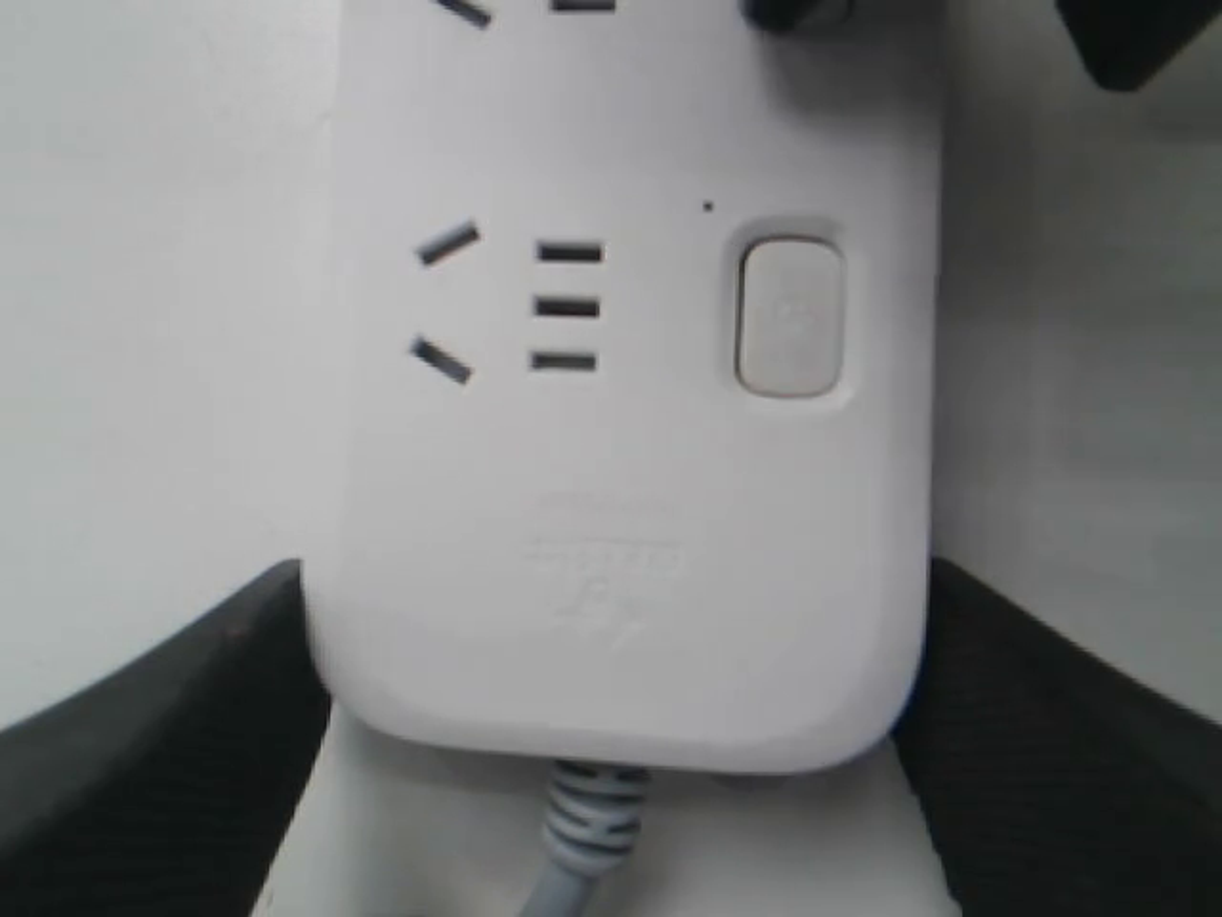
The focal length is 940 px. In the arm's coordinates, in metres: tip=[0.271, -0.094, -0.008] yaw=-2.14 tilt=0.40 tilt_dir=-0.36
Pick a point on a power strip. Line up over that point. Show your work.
Power strip: pixel (638, 224)
Going straight down, the gripper lands at: (620, 666)
Offset right in the picture ≈ 0.003 m
Offset up in the picture ≈ 0.053 m
Picture right, in the arm's axes = (cos(yaw), sin(yaw)) = (cos(-2.14), sin(-2.14)) = (-0.539, -0.842)
Picture up, in the arm's axes = (-sin(yaw), cos(yaw)) = (0.842, -0.539)
Move = offset right × picture right + offset up × picture up = 0.003 × (-0.539, -0.842) + 0.053 × (0.842, -0.539) = (0.043, -0.031) m
Goal = tip + move = (0.271, -0.094) + (0.043, -0.031) = (0.314, -0.125) m
Distance to move = √(0.043² + (-0.031)²) = 0.053 m
Lined up before moving (within 0.02 m)? 0.053 ≥ 0.02, so no
